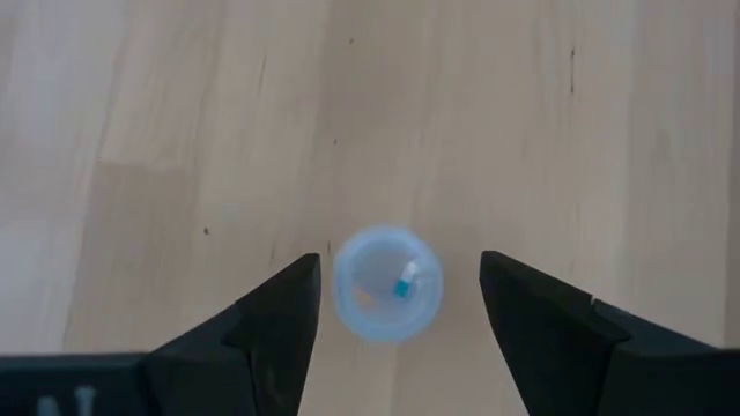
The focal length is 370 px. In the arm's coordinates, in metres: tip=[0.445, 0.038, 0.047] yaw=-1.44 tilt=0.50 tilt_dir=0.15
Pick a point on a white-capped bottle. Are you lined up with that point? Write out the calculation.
White-capped bottle: at (387, 283)
Where the gripper would land: (391, 264)
Gap right in the image: about -0.002 m
Gap up in the image: about -0.008 m
Image right, in the arm's axes = (cos(yaw), sin(yaw)) = (cos(-1.44), sin(-1.44)) = (0.130, -0.991)
Image up, in the arm's axes = (-sin(yaw), cos(yaw)) = (0.991, 0.130)
Move = gap right * image right + gap up * image up = -0.002 * (0.130, -0.991) + (-0.008) * (0.991, 0.130) = (-0.008, 0.001) m
Target = tip + move = (0.445, 0.038) + (-0.008, 0.001) = (0.437, 0.039) m
Length of the move = sqrt((-0.008)^2 + 0.001^2) = 0.008 m
Lined up (within 0.02 m)? 0.008 < 0.02, so yes
